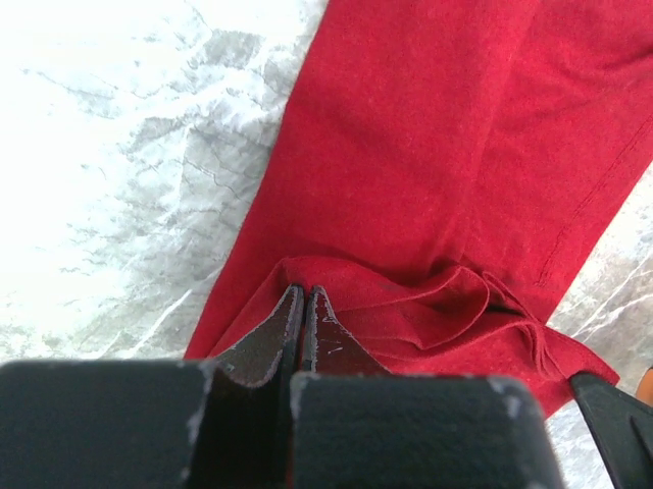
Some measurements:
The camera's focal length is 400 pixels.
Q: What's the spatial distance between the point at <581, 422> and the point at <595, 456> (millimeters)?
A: 105
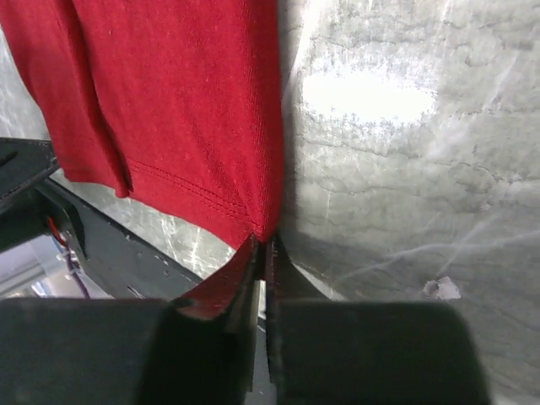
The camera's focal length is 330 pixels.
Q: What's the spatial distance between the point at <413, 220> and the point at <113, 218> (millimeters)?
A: 257
